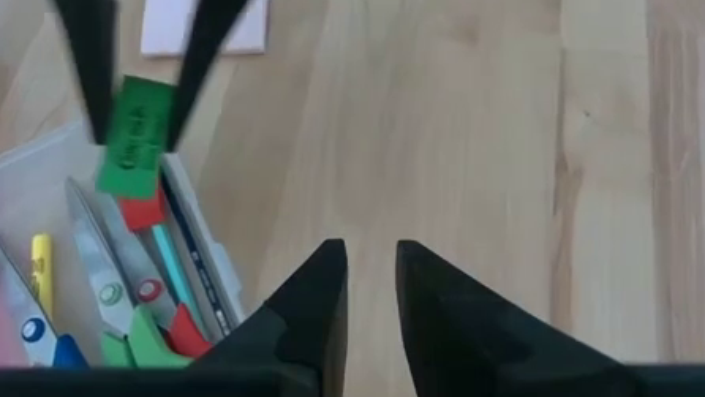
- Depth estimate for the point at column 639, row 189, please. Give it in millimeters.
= 265
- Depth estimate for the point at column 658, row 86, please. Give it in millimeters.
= 285
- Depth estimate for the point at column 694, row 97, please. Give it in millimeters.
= 281
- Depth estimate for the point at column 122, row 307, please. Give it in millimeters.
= 233
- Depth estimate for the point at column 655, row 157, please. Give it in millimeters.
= 271
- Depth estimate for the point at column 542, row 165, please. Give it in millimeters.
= 272
